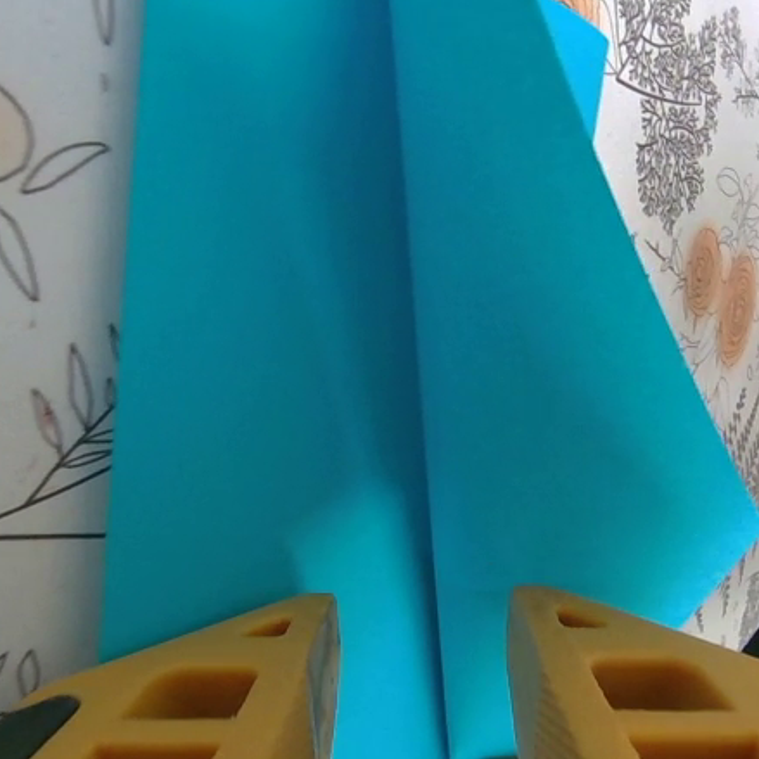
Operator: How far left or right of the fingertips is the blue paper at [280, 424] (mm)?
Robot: 18 millimetres to the left
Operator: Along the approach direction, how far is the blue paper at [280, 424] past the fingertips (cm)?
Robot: Approx. 0.5 centimetres
